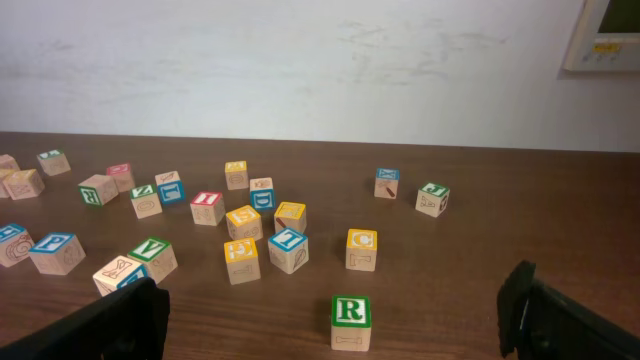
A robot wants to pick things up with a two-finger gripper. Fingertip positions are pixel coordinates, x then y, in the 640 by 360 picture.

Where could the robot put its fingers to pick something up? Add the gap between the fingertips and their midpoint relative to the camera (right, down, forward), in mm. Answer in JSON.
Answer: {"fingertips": [[43, 282], [81, 240]], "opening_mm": 62, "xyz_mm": [-270, 87, 342]}

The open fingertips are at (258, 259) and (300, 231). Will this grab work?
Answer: No

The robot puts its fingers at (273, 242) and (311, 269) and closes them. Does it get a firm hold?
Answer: Yes

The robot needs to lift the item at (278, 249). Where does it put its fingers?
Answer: [[277, 280], [317, 247]]

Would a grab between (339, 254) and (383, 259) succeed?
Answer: Yes

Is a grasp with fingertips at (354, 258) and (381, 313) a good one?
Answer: No

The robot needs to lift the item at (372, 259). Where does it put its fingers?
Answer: [[336, 253], [385, 258]]

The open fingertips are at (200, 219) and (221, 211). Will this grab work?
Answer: No

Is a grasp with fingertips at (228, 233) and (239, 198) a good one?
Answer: No

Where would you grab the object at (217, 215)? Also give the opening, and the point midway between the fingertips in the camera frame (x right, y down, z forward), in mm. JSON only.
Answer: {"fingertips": [[192, 223], [228, 208]], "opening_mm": 50, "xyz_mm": [-134, 47, 411]}

